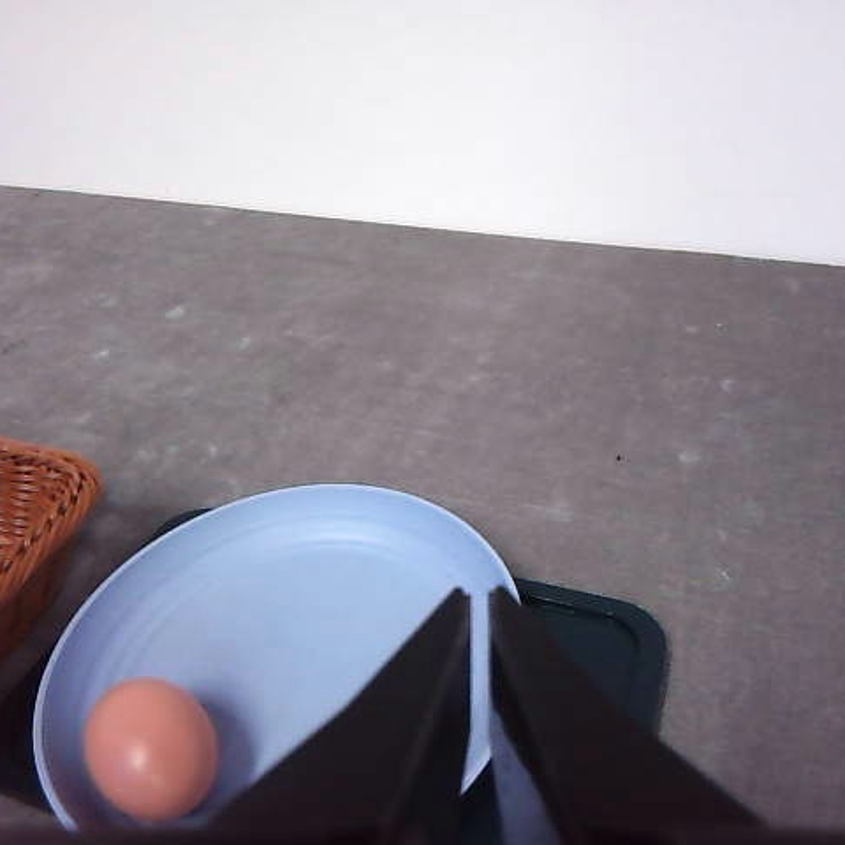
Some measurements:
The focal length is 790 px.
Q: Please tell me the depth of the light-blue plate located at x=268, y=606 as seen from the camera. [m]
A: Estimated at 0.384 meters.
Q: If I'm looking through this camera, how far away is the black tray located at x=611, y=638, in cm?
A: 36.8 centimeters from the camera.
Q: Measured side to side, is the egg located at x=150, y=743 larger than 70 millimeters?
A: no
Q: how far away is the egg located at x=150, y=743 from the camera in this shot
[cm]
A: It's about 28.5 centimeters away.
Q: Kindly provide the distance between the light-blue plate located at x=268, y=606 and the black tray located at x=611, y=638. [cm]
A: About 16.4 centimeters, straight-line.
